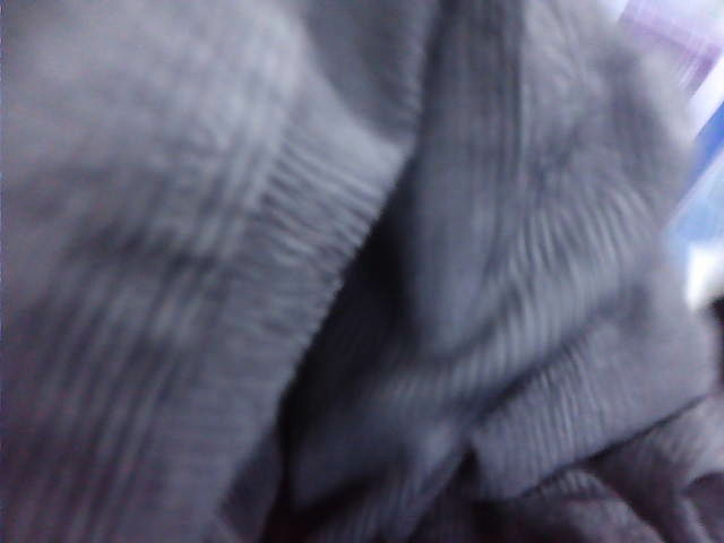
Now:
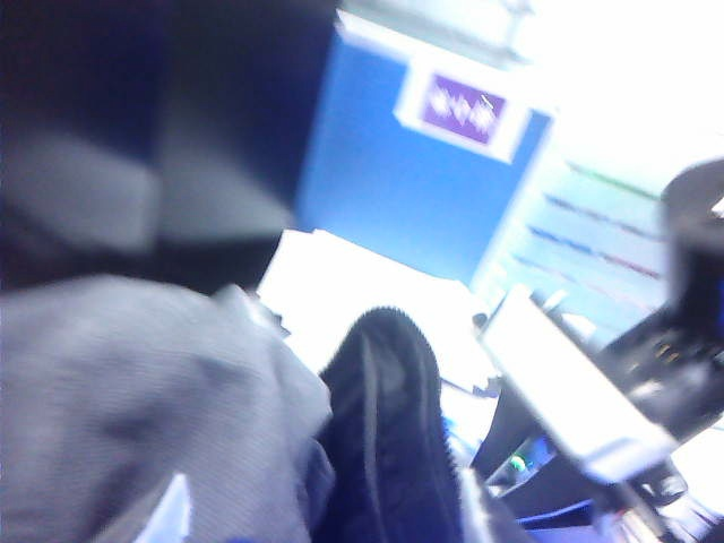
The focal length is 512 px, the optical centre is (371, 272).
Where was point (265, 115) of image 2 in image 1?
out of view
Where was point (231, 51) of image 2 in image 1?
out of view
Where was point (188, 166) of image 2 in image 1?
out of view
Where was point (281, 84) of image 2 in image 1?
out of view
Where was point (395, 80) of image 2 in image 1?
out of view
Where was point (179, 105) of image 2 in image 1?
out of view
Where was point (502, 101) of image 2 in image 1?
out of view
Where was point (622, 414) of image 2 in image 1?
out of view
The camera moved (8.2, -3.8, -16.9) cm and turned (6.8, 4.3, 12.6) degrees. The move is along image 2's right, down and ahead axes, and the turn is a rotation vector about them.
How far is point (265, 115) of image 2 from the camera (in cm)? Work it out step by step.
Match in image 1: out of view, so can't triangulate
Depth ≈ 59.9 cm
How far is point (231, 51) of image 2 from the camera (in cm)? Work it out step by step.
Match in image 1: out of view, so can't triangulate
Depth ≈ 50.0 cm
